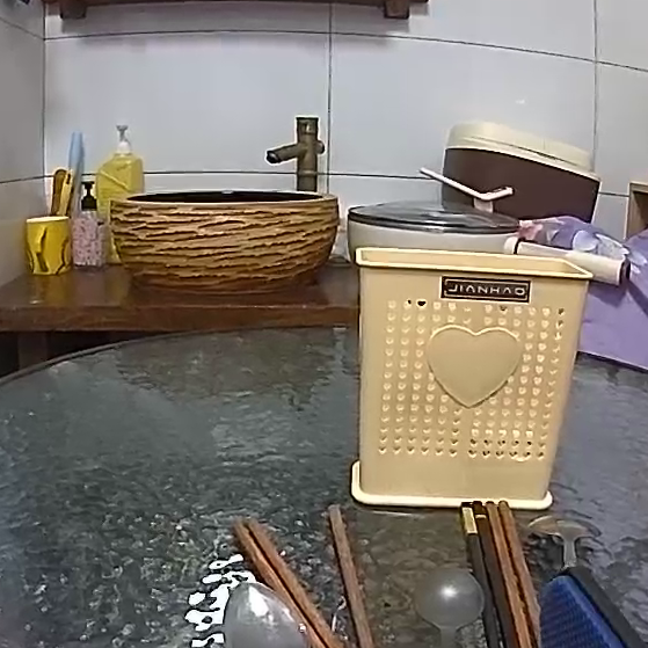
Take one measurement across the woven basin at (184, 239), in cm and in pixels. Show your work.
Real span ≈ 34.8 cm
Opposite edges: (114, 240), (332, 243)
Span in pixels = sqrt((332 - 114)^2 + (243 - 240)^2) = 218 px
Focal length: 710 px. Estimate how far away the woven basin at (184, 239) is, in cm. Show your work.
Distance = focal length * real span / span in pixels = 710 * 34.8 / 218 = 113.3 cm
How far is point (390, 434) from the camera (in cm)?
43.5
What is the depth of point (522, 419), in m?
0.421
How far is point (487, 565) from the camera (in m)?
0.369
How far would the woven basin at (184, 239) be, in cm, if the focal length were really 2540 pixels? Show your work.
Distance = focal length * real span / span in pixels = 2540 * 34.8 / 218 = 405.5 cm
